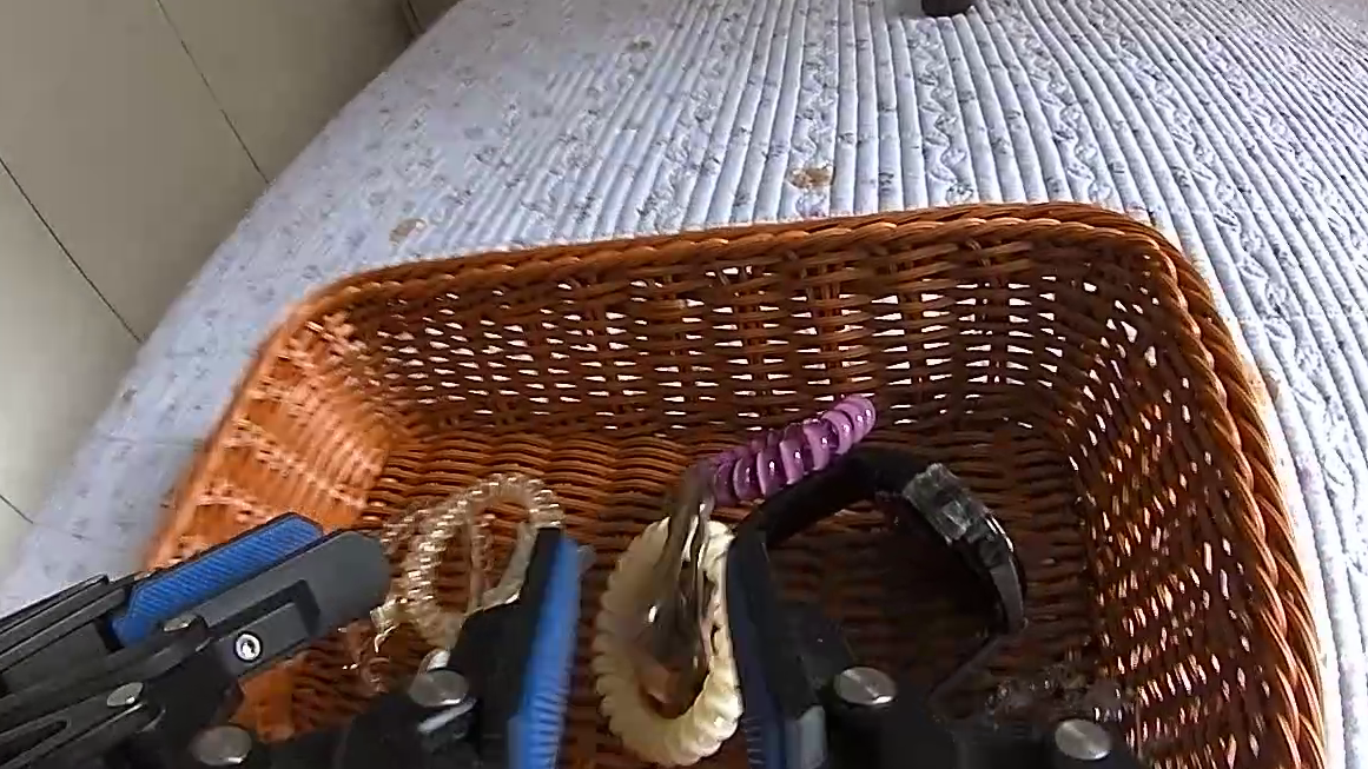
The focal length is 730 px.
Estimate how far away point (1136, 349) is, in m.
0.151
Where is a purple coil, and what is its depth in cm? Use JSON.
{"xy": [780, 456], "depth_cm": 15.4}
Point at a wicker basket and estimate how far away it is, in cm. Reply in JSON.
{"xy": [1055, 350], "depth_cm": 17.9}
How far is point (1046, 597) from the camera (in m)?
0.157
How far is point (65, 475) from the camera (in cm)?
33.6
